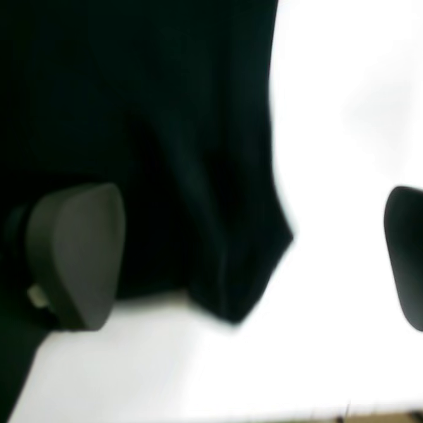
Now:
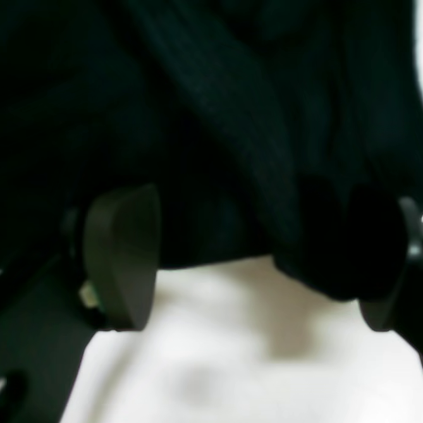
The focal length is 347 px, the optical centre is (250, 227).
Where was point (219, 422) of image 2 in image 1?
[174, 401]
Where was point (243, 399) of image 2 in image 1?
[191, 381]
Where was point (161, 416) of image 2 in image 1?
[128, 405]
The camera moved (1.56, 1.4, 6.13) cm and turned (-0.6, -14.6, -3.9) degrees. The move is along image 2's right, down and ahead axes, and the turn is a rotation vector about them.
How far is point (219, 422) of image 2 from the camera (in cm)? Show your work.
Same point in image 1: (174, 401)
Lens distortion: small
With the camera's turn undone = (174, 401) rotated by (0.6, 14.6, 3.9) degrees = (253, 390)
Disparity in x = 253 − 219 = 34 px
Pixels from centre = 253 − 250 = 3 px
Depth = (focal length × move right − pixels from centre × move ahead) / disparity = (347 × 1.56 − 3 × 6.13) / 34 = (541.32 − 18.39) / 34 = 522.93 / 34 = 15.4 cm
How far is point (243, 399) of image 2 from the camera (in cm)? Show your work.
Same point in image 1: (191, 381)
Lens distortion: small
With the camera's turn undone = (191, 381) rotated by (0.6, 14.6, 3.9) degrees = (270, 373)
Disparity in x = 270 − 243 = 27 px
Pixels from centre = 270 − 250 = 20 px
Depth = (focal length × move right − pixels from centre × move ahead) / disparity = (347 × 1.56 − 20 × 6.13) / 27 = (541.32 − 122.6) / 27 = 418.72 / 27 = 15.5 cm
